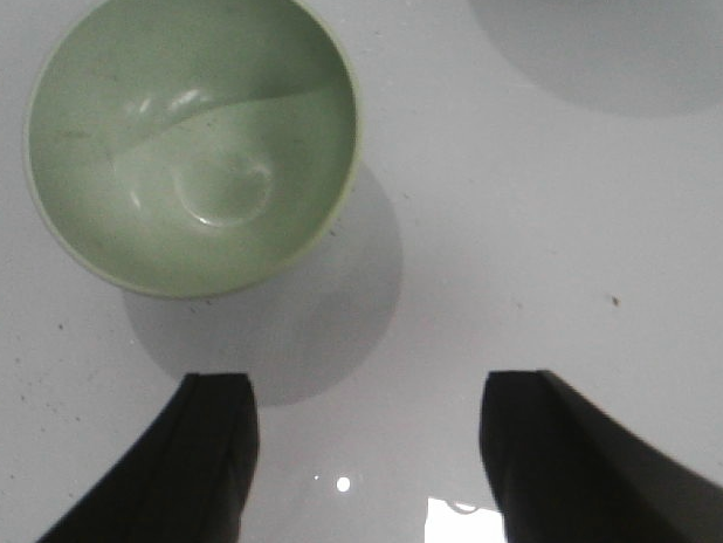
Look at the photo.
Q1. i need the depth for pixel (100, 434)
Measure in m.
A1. about 0.267 m

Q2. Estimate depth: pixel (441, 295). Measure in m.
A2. about 0.274 m

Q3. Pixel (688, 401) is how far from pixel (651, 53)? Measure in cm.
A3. about 17.1 cm

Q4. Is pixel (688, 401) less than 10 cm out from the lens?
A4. no

